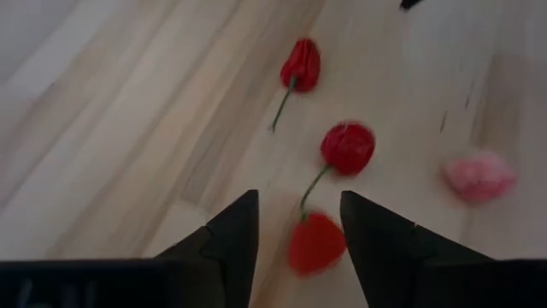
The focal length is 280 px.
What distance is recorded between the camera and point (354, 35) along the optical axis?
175 millimetres

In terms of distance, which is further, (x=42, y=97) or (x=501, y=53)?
(x=501, y=53)

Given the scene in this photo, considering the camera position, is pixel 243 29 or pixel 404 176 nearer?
pixel 404 176

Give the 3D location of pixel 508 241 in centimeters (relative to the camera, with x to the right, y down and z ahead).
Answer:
(11.5, 4.2, 13.6)

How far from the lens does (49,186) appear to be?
0.136 meters

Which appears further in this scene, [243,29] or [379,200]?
[243,29]

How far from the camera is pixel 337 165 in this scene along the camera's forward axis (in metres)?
0.133

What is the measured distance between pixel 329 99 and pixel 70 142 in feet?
0.466

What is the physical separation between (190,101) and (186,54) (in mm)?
33

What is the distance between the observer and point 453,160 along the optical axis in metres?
0.140

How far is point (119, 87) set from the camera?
15.6cm

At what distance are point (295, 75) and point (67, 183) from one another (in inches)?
5.12

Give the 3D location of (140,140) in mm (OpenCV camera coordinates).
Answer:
(-72, -9, 146)

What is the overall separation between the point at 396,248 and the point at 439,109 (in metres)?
0.124

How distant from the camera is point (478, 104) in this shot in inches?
6.37

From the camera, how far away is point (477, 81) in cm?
16.7

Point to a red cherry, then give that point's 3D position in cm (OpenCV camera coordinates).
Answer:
(315, 244), at (1.7, 3.7, 11.6)

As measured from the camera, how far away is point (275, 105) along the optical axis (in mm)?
156
